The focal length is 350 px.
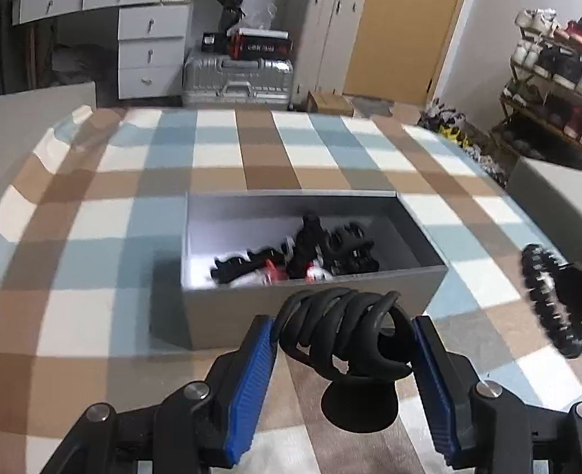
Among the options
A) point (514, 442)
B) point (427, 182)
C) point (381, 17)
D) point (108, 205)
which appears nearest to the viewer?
point (514, 442)

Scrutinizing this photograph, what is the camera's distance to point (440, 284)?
236 mm

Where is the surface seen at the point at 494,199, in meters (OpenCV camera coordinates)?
(0.310, -0.059, 0.461)

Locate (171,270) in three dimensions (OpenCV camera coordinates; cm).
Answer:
(-10.2, 2.8, 27.8)

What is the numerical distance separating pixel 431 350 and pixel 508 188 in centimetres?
58.9

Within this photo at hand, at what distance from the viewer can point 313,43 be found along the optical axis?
1467 millimetres

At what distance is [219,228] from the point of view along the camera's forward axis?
280 mm

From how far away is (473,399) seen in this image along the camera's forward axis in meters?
0.068

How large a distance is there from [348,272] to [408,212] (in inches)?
2.81

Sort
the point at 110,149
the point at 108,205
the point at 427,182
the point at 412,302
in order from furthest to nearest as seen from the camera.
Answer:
the point at 427,182, the point at 110,149, the point at 108,205, the point at 412,302

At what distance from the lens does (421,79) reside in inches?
86.93

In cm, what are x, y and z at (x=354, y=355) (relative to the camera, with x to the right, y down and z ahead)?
(1.9, 3.6, 9.9)

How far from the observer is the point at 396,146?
1.786 ft

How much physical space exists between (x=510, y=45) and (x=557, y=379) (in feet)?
7.104

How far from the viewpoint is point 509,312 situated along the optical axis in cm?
28.4

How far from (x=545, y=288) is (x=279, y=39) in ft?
4.777

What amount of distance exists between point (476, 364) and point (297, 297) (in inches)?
8.11

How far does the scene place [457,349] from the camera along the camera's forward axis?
24.7cm

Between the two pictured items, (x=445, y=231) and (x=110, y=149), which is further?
(x=110, y=149)

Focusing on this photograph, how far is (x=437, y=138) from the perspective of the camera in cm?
62.2

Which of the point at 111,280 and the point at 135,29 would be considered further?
the point at 135,29

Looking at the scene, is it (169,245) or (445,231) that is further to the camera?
(445,231)

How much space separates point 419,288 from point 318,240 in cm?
9.3
